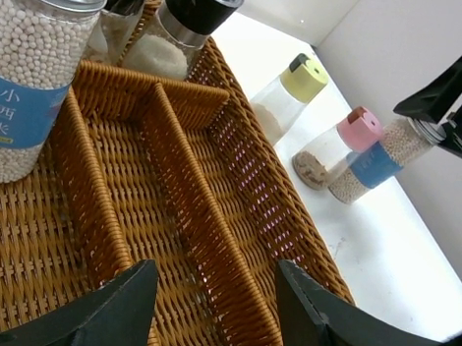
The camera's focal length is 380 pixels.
Q1. What's the depth of the pink cap at (359, 129) in this frame in mm? Roughly is fine.
A1. 447 mm, roughly.

Q2. is the pink cap at (359, 129) over 27 mm wide
Write 1 for yes and 0 for no.
A2. 1

Q3. Tell me how wide the yellow cap at (305, 78) is. [mm] Roughly is fine.
A3. I'd say 44 mm.

